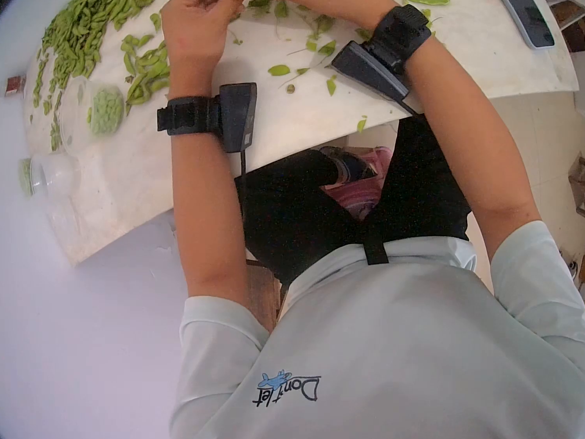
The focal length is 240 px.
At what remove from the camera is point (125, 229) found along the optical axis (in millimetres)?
350

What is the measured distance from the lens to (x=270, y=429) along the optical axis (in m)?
0.143

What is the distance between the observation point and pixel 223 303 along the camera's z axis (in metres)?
0.244

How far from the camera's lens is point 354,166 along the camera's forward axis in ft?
2.124

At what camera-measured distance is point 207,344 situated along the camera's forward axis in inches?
8.11

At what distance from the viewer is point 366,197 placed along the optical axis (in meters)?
0.530

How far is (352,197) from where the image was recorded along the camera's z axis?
1.742 feet

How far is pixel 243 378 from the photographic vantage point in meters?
0.191

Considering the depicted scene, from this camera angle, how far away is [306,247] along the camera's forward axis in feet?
1.508
